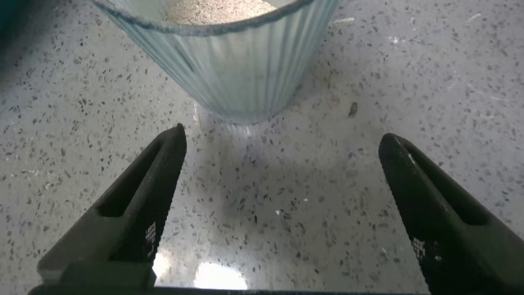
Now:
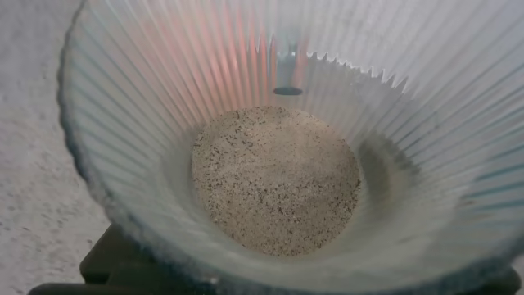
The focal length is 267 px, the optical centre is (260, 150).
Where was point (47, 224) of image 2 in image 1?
[495, 194]
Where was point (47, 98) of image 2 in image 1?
[464, 11]
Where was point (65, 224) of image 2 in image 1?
[518, 196]
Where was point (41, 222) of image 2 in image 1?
[486, 189]
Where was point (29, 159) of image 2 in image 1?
[456, 97]
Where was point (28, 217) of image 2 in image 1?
[469, 179]
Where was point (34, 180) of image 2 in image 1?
[468, 128]
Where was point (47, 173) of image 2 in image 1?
[482, 119]
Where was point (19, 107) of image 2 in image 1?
[433, 24]
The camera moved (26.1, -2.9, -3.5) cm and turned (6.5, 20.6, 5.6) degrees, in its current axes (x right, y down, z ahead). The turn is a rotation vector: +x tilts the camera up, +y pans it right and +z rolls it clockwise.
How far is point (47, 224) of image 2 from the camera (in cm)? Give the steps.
Match in image 1: (495, 194)
Lens distortion: small
Corrected for the turn = (495, 194) rotated by (-6.5, -20.6, -5.6) degrees = (367, 199)
Parallax in x = 367 − 47 = 320 px
Pixels from centre = 367 − 260 = 107 px
Depth = (focal length × move right − pixels from centre × move ahead) / parallax = (267 × 26.1 − 107 × (-3.5)) / 320 = (6968.7 − (-374.5)) / 320 = 7343.2 / 320 = 22.9 cm
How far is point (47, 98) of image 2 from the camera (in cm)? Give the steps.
Match in image 1: (464, 11)
Lens distortion: small
Corrected for the turn = (464, 11) rotated by (-6.5, -20.6, -5.6) degrees = (325, 55)
Parallax in x = 325 − 47 = 278 px
Pixels from centre = 325 − 260 = 65 px
Depth = (focal length × move right − pixels from centre × move ahead) / parallax = (267 × 26.1 − 65 × (-3.5)) / 278 = (6968.7 − (-227.5)) / 278 = 7196.2 / 278 = 25.9 cm
